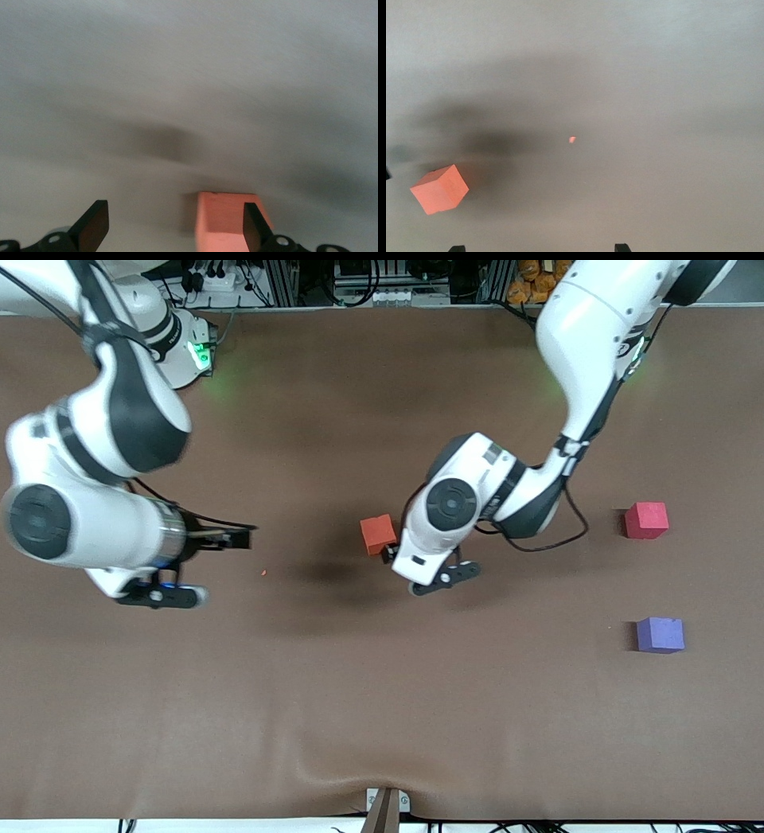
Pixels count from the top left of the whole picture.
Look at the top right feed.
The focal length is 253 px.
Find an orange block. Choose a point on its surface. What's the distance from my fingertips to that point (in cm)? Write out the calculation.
Where the fingertips would meet: at (540, 247), depth ≈ 16.4 cm
Orange block: at (440, 188), depth ≈ 41.1 cm
Ahead = object depth - fingertip depth = 41.1 - 16.4 = 24.7 cm
Right of the fingertips ≈ -18.1 cm
Down from the fingertips ≈ -0.6 cm
Total distance = √(ahead² + right² + down²) = √(24.7² + (-18.1)² + (-0.6)²) = 30.6 cm
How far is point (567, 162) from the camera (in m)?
0.444
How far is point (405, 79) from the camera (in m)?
0.417
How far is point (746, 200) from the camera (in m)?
0.429
